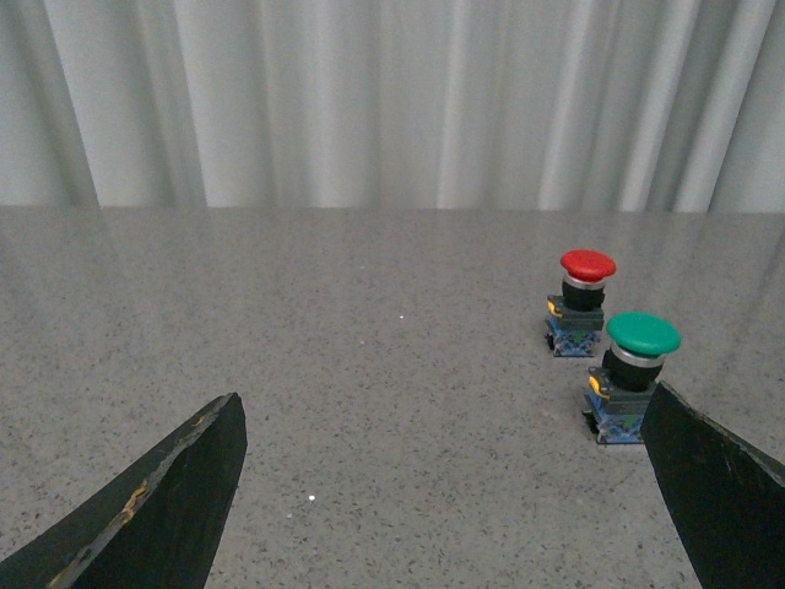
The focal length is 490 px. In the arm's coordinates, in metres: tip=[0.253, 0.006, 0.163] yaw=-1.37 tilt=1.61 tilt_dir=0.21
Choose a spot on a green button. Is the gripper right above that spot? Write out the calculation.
Green button: pixel (644, 334)
Where the gripper would land: below the image
Offset right in the image: about 0.132 m
Offset up in the image: about 0.151 m
Image right, in the arm's axes = (cos(yaw), sin(yaw)) = (cos(-1.37), sin(-1.37)) = (0.199, -0.980)
Image up, in the arm's axes = (-sin(yaw), cos(yaw)) = (0.980, 0.199)
Move = offset right * image right + offset up * image up = 0.132 * (0.199, -0.980) + 0.151 * (0.980, 0.199) = (0.174, -0.099) m
Goal = tip + move = (0.253, 0.006) + (0.174, -0.099) = (0.427, -0.093) m
Length of the move = sqrt(0.174^2 + (-0.099)^2) = 0.200 m
Lined up (within 0.02 m)? 0.200 >= 0.02, so no
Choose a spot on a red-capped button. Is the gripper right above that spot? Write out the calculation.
Red-capped button: pixel (584, 264)
Where the gripper would land: below the image
Offset right in the image: about 0.127 m
Offset up in the image: about 0.238 m
Image right, in the arm's axes = (cos(yaw), sin(yaw)) = (cos(-1.37), sin(-1.37)) = (0.199, -0.980)
Image up, in the arm's axes = (-sin(yaw), cos(yaw)) = (0.980, 0.199)
Move = offset right * image right + offset up * image up = 0.127 * (0.199, -0.980) + 0.238 * (0.980, 0.199) = (0.259, -0.077) m
Goal = tip + move = (0.253, 0.006) + (0.259, -0.077) = (0.512, -0.071) m
Length of the move = sqrt(0.259^2 + (-0.077)^2) = 0.270 m
Lined up (within 0.02 m)? 0.270 >= 0.02, so no
